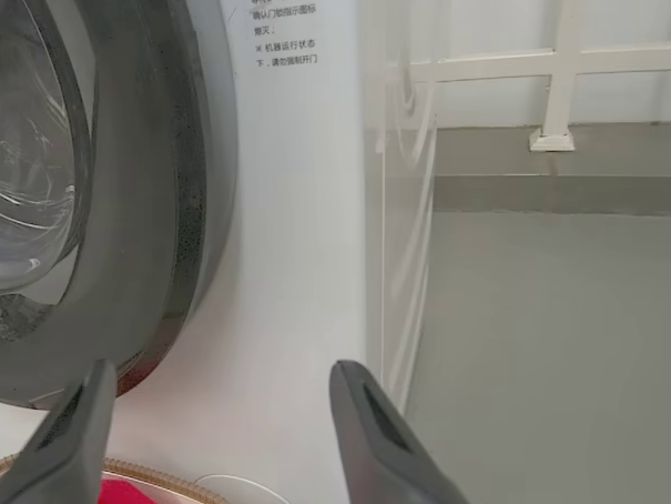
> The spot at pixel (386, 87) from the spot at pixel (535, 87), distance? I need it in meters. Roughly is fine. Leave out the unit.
1.09
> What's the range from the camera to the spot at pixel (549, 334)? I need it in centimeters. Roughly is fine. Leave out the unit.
88
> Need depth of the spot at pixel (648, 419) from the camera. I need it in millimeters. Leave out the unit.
721
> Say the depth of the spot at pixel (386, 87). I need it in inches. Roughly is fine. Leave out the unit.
13
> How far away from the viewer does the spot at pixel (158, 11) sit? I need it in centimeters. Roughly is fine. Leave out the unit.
25
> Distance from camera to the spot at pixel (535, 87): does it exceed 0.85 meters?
yes
